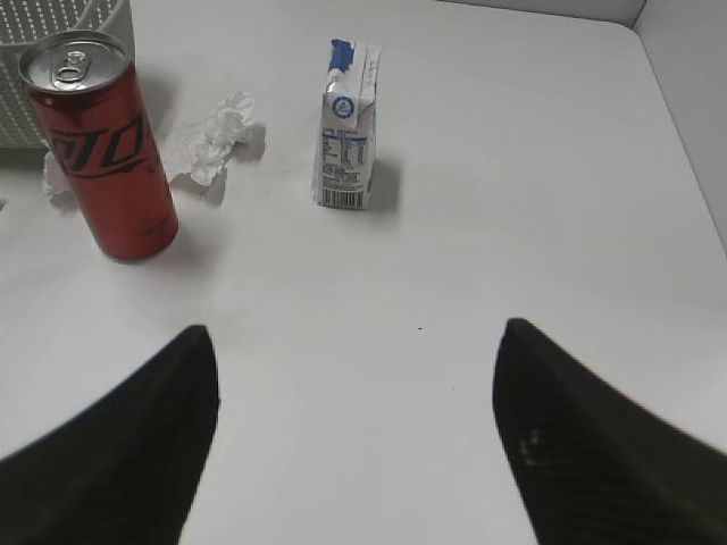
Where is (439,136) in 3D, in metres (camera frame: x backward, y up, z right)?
(-0.485, 0.100, 0.064)

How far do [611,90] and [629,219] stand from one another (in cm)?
17.6

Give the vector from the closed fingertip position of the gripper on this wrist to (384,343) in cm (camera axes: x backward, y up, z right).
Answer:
(-23.3, -3.3, 1.3)

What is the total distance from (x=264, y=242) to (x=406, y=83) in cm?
23.0

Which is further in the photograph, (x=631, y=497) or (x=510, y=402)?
(x=510, y=402)

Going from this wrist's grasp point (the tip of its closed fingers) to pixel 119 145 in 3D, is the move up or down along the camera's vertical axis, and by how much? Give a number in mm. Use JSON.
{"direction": "up", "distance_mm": 83}

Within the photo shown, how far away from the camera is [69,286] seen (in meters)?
0.360

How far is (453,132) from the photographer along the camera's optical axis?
491mm

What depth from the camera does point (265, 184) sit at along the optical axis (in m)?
0.432

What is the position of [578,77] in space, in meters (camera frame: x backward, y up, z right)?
(-0.559, 0.173, 0.212)

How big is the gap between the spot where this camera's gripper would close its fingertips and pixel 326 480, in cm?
20.3

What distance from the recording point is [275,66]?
52.8 cm

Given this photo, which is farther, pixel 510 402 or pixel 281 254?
pixel 281 254

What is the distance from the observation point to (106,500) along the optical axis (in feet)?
0.235

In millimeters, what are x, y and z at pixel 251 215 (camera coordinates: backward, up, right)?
(-411, 27, -84)

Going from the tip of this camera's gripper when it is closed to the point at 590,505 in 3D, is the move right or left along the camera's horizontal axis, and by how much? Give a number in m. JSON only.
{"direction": "right", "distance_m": 0.033}

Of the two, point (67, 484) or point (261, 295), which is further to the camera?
point (261, 295)

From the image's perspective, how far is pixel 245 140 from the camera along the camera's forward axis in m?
0.448

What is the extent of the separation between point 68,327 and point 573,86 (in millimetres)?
482

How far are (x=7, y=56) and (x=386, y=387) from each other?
31.1 centimetres

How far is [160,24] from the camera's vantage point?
0.554 meters

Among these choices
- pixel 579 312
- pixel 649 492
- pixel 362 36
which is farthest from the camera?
pixel 362 36

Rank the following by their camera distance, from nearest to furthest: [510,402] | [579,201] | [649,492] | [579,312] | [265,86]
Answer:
[649,492]
[510,402]
[579,312]
[579,201]
[265,86]

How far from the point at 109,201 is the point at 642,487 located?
326mm

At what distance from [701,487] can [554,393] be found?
2.8 cm

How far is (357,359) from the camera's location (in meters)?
0.345

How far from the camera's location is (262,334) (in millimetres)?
351
